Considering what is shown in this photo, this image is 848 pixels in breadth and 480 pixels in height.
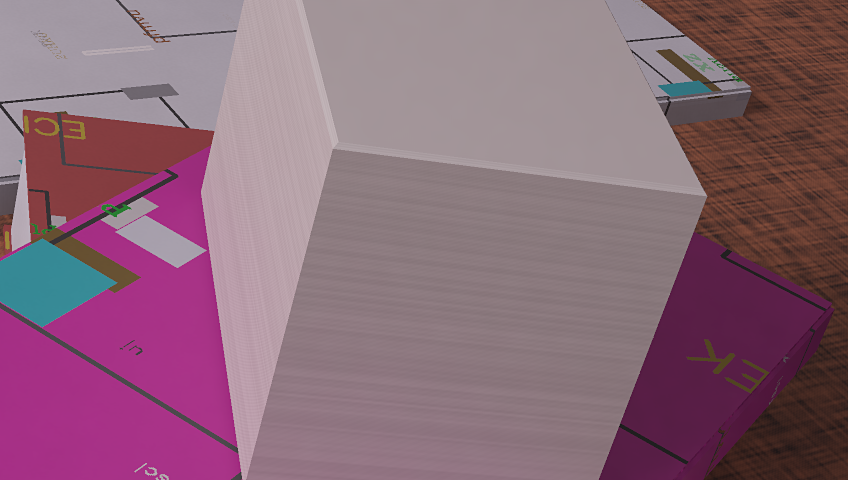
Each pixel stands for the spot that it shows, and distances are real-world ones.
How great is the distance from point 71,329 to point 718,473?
0.521ft

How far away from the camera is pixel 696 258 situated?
1.398 ft

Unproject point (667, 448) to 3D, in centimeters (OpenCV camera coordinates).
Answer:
(4.5, 3.8, 36.5)

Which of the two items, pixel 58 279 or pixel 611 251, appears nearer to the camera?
pixel 611 251

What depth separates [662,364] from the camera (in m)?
0.388

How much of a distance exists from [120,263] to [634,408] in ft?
0.328

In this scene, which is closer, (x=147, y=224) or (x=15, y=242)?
(x=147, y=224)

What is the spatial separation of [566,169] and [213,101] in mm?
214

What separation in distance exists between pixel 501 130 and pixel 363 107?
0.022 metres

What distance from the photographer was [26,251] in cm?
36.7

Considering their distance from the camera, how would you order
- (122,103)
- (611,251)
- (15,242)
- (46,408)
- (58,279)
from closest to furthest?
(611,251)
(46,408)
(58,279)
(15,242)
(122,103)

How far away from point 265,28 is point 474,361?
75mm

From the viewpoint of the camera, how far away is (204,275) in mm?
375

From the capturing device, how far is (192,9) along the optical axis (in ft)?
1.772

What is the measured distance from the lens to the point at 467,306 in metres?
0.312

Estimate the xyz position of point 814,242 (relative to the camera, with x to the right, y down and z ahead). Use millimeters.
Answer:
(106, 1, 538)

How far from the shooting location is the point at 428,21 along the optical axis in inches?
13.09

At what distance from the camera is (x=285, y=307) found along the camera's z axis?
310 mm

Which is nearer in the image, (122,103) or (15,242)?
(15,242)

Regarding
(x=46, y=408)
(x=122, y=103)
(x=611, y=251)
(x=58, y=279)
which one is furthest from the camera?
(x=122, y=103)

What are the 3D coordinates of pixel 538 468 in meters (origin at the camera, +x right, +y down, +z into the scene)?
(0.019, 0.038, 0.334)

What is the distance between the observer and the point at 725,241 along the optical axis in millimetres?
526
